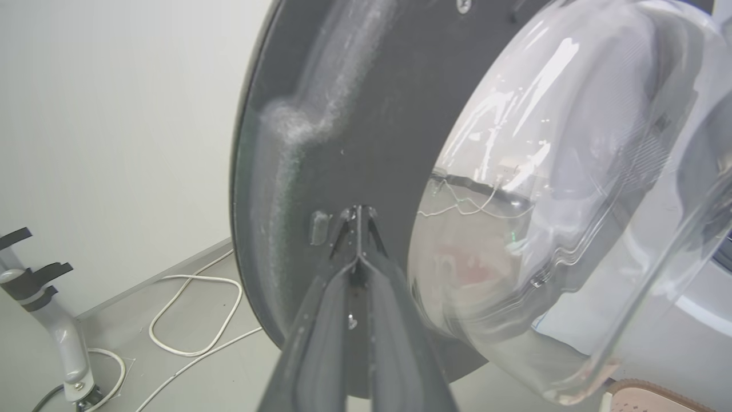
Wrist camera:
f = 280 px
### Report the depth value at the point at (643,396).
39.6 cm, roughly.

